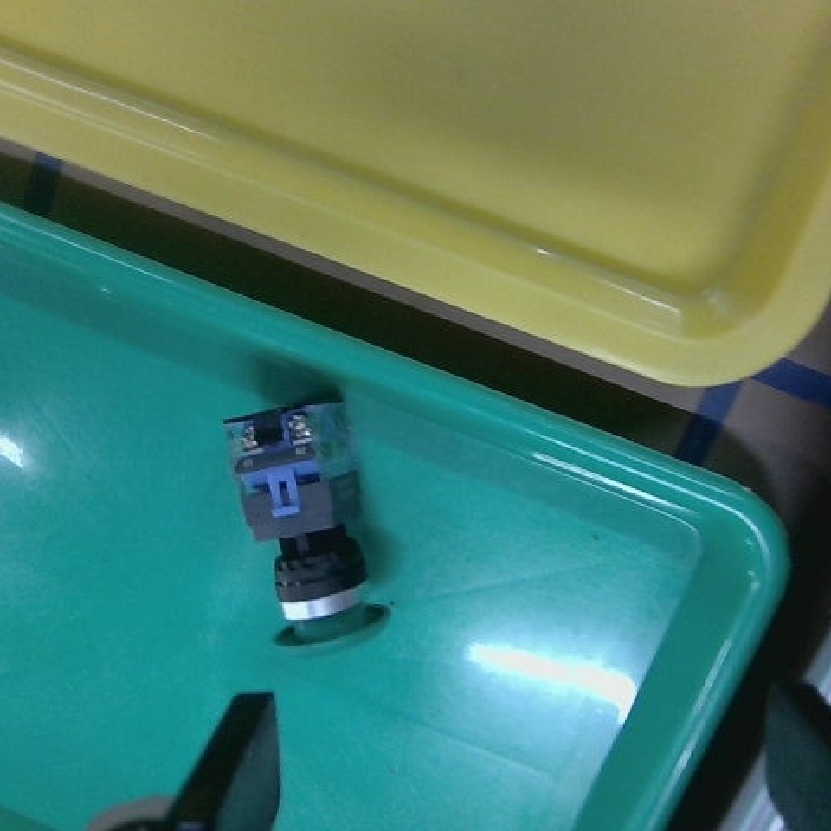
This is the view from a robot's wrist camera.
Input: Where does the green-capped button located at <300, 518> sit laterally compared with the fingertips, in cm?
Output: 6.0 centimetres left
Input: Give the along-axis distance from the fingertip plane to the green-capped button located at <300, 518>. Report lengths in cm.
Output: ~8.7 centimetres
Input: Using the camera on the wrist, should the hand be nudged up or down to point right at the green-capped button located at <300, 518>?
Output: up
